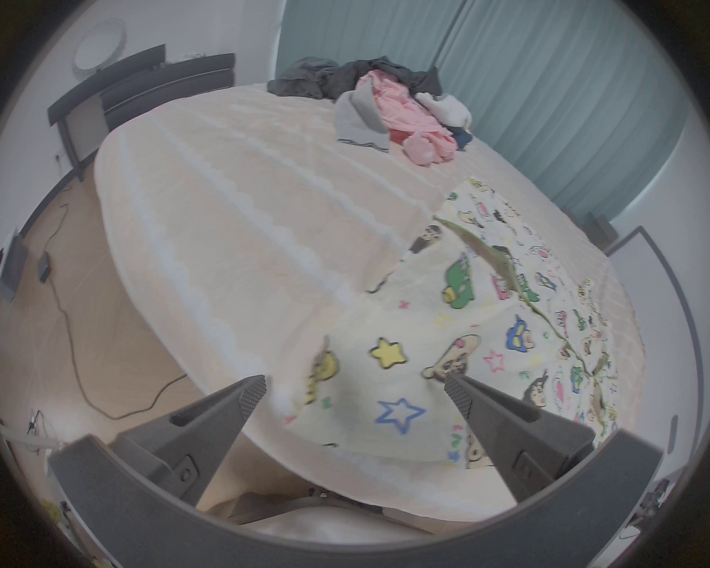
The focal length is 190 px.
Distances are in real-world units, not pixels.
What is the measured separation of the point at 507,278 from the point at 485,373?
123 mm

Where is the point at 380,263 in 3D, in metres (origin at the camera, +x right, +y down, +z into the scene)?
(0.021, -0.017, 0.154)

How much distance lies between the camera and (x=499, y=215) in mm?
278

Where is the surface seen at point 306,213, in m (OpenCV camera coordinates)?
(-0.043, -0.062, 0.160)

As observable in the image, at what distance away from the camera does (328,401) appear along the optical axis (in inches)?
3.99

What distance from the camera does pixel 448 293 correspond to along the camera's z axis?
13.2cm

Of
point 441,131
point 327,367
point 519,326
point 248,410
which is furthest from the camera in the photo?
point 441,131

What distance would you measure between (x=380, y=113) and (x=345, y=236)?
11.86 inches

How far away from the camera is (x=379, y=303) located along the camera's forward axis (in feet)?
0.437

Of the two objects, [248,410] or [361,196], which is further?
[361,196]

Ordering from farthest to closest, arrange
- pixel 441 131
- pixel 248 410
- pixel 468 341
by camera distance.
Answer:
1. pixel 441 131
2. pixel 468 341
3. pixel 248 410

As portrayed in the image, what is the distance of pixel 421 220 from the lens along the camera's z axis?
201 millimetres

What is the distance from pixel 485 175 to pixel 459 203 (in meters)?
0.303

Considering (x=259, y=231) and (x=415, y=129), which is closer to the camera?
(x=259, y=231)

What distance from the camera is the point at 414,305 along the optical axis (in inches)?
5.28

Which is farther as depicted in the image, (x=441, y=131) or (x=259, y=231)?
(x=441, y=131)

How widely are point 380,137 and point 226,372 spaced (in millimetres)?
388

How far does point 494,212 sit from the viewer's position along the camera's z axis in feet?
0.910

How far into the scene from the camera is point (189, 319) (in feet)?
0.337

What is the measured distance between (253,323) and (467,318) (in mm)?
166

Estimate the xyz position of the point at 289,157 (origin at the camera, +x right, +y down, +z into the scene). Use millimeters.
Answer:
(-79, -154, 200)

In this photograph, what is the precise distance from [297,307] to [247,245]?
63 mm

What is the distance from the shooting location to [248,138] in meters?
0.203
